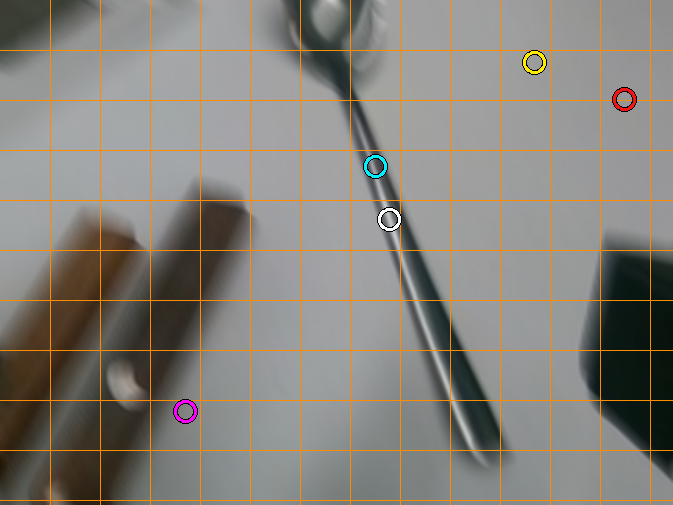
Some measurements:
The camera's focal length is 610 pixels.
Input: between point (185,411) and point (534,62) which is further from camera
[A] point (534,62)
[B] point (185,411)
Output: A
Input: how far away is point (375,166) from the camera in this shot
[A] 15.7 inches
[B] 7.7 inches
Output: B
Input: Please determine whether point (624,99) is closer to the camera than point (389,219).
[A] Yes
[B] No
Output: B
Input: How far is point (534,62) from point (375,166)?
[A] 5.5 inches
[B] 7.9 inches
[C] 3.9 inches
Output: C
